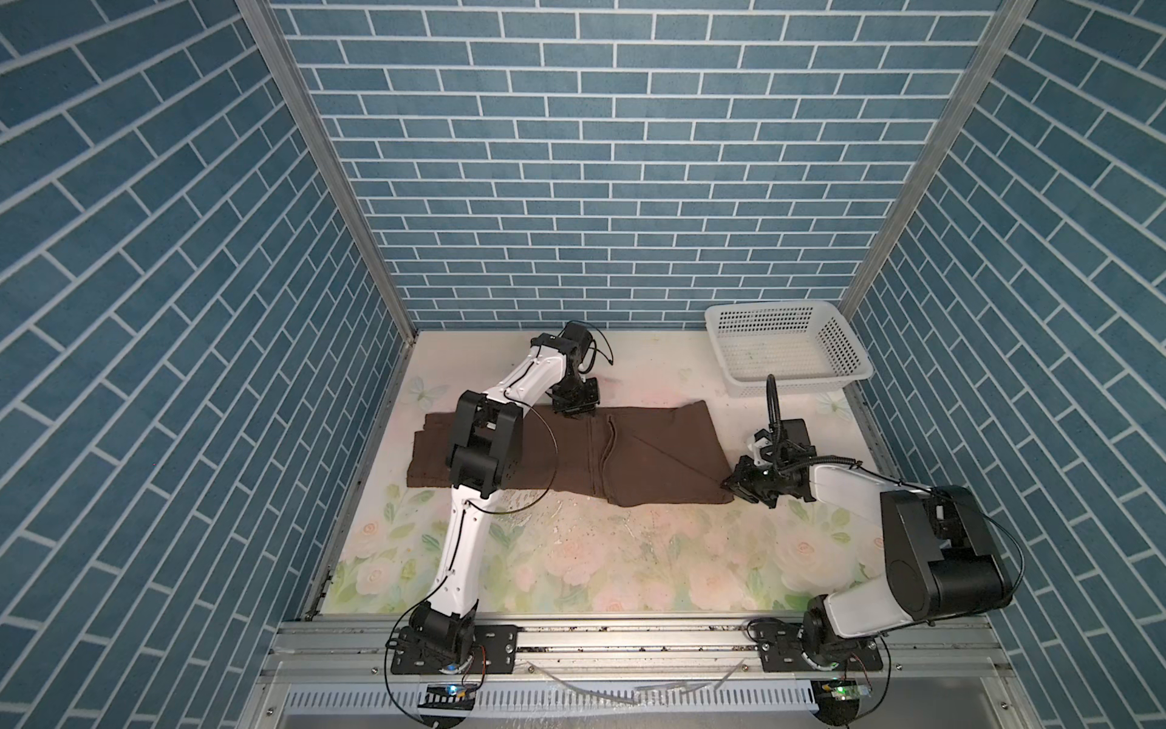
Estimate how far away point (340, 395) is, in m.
0.945
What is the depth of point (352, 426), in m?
1.000
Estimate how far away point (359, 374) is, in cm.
103.2
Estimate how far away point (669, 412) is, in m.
1.035
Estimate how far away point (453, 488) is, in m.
0.637
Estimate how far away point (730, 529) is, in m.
0.892
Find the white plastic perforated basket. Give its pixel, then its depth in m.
(763, 349), 1.199 m
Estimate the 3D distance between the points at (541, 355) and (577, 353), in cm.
9.2
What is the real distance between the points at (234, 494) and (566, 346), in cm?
55.6
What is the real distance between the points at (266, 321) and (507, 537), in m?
0.566
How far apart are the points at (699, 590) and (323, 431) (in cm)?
79.2
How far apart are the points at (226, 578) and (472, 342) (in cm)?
70.3
